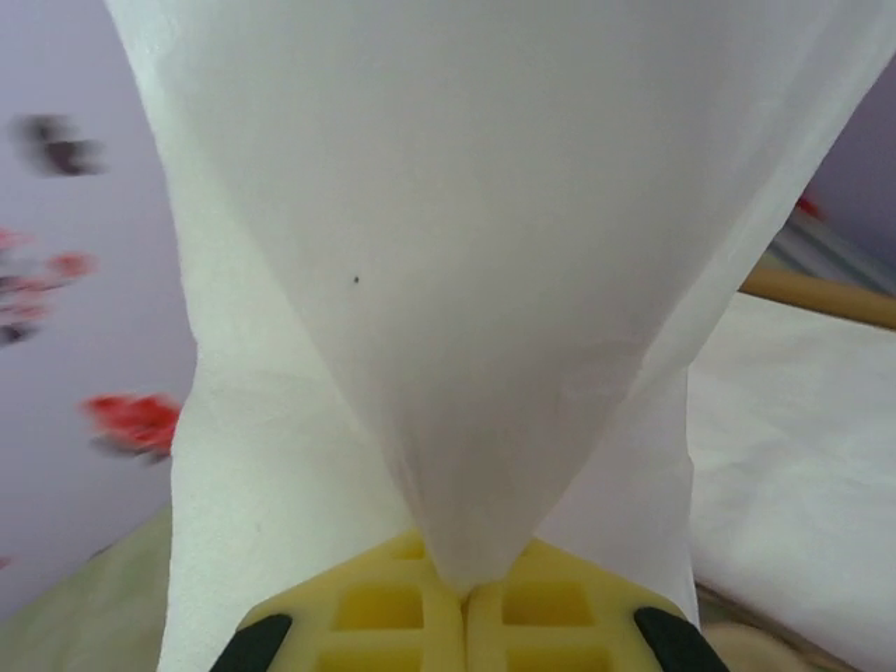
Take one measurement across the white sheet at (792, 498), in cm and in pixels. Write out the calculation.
Real span ≈ 20.3 cm
Edges: (792, 308), (792, 627)
Span in pixels = 627 − 308 = 319 px
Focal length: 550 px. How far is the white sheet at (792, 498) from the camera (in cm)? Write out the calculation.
Depth = focal length × real span / span in pixels = 550 × 20.3 / 319 = 35.0 cm
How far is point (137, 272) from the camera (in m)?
0.408
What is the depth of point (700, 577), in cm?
32.9
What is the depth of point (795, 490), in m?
0.330
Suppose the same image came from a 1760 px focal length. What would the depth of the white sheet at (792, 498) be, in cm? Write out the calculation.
Depth = focal length × real span / span in pixels = 1760 × 20.3 / 319 = 112.0 cm
